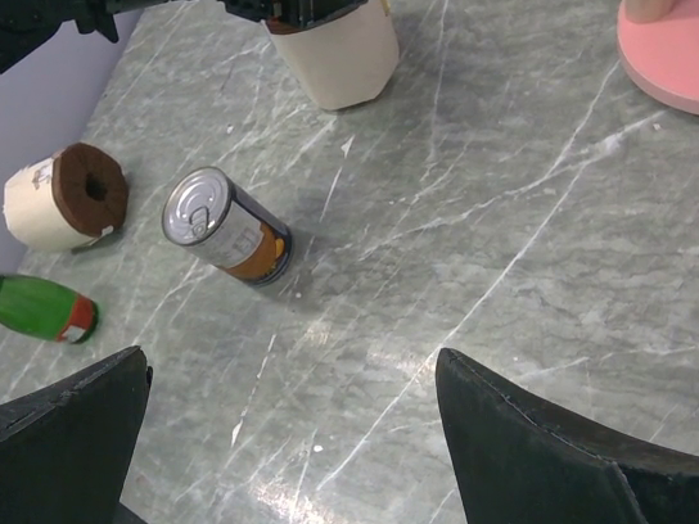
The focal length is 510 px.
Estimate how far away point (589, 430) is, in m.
0.085
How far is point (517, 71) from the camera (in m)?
0.442
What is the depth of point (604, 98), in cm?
39.4
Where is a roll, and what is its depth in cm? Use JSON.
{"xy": [64, 200], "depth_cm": 58.9}
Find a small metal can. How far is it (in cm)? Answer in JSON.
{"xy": [213, 220], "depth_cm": 41.5}
